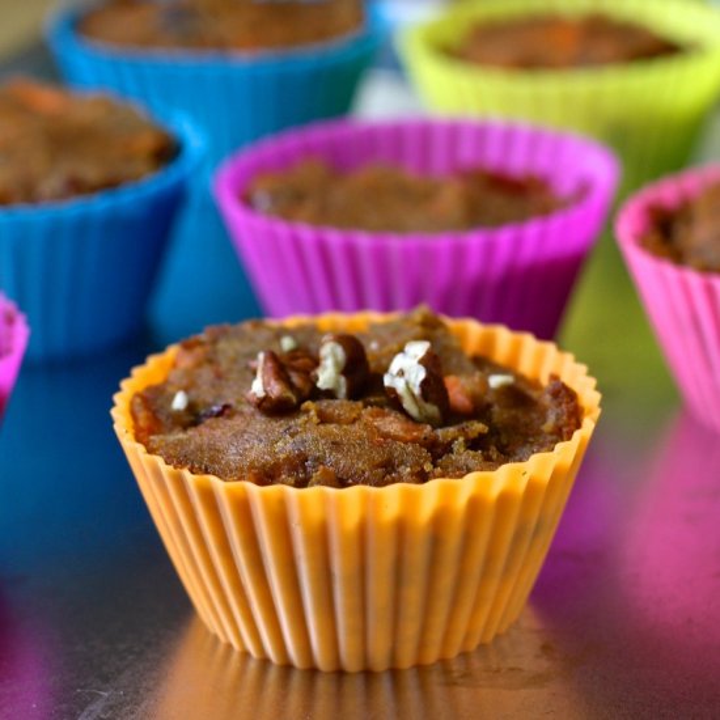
Q1. How much is the width of the muffin at (376,503), in metres? Digits only.
A1. 0.060

Q2. How wide is the chopped pecan piece at (418,382), for grasping purposes, in metres? Digits only.
A2. 0.008

Q3. I'd like to know the distance between the chopped pecan piece at (418,382) and the magenta silicone cupcake liner at (423,262). [metres] Digits only.
A3. 0.082

Q4. Give an estimate of the overall length of the magenta silicone cupcake liner at (423,262). [metres] Digits only.
A4. 0.068

Q5. Please determine how far apart the silicone baking cup at (364,537) and the muffin at (376,503) are. [metres] Digits only.
A5. 0.006

Q6. How far away from the viewer does the chopped pecan piece at (418,382) sit, in metres? Digits only.
A6. 0.302

Q7. Longest visible extent of the chopped pecan piece at (418,382), in metres? Digits only.
A7. 0.012

